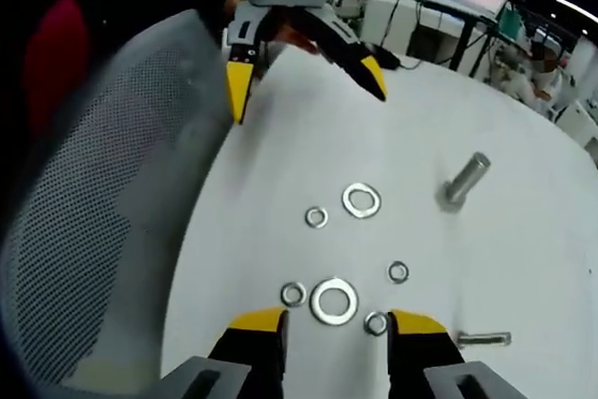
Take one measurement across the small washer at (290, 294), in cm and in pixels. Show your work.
True size ≈ 2.0 cm
Opposite edges: (280, 294), (307, 294)
Size in the image = 307 - 280 = 27 px
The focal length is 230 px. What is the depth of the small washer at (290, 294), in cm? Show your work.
Depth = focal length × true size / size in the image = 230 × 2.0 / 27 = 17.0 cm
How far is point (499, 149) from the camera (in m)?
0.27
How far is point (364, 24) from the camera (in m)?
1.47
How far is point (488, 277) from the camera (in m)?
0.17
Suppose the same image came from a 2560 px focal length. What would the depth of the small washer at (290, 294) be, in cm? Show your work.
Depth = focal length × true size / size in the image = 2560 × 2.0 / 27 = 189.6 cm
